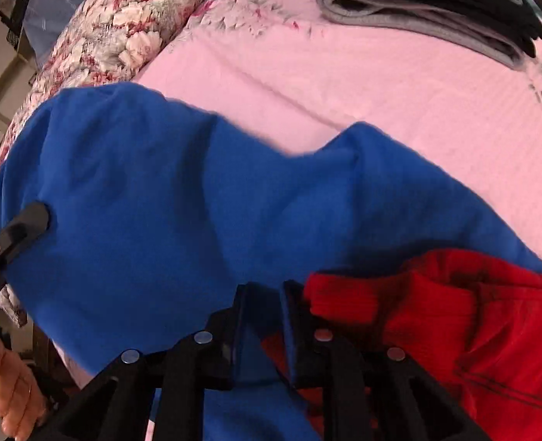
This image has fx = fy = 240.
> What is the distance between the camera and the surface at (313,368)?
6.2 centimeters
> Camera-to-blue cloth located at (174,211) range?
13.2 centimeters
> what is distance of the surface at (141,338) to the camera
11.5 centimeters
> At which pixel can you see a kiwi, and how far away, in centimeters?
not found
